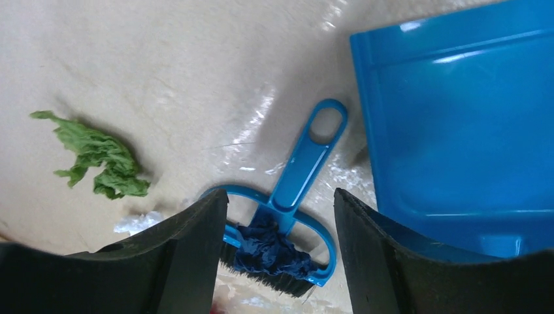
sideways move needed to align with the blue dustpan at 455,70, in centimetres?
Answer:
Right: 7.5 cm
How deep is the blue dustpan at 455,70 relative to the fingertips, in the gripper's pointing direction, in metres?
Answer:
0.026 m
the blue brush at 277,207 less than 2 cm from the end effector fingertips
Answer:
No
